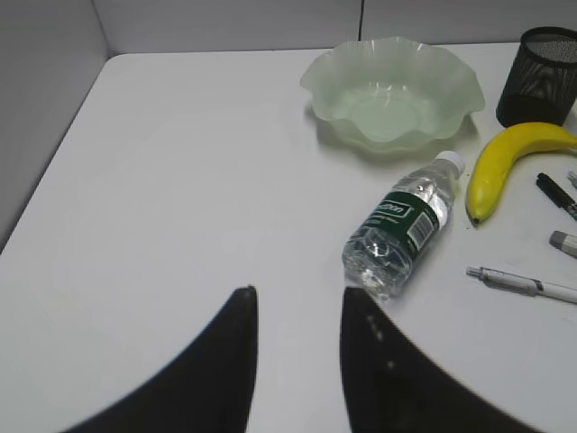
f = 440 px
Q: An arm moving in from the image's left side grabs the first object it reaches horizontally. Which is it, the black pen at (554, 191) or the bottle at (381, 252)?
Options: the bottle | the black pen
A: the bottle
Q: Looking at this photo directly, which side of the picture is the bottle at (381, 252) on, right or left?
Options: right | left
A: right
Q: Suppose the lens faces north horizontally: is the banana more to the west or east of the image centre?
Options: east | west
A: east
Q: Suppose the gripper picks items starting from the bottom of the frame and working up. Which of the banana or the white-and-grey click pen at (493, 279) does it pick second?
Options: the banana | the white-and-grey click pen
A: the banana
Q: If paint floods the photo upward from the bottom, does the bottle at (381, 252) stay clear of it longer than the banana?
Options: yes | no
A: no
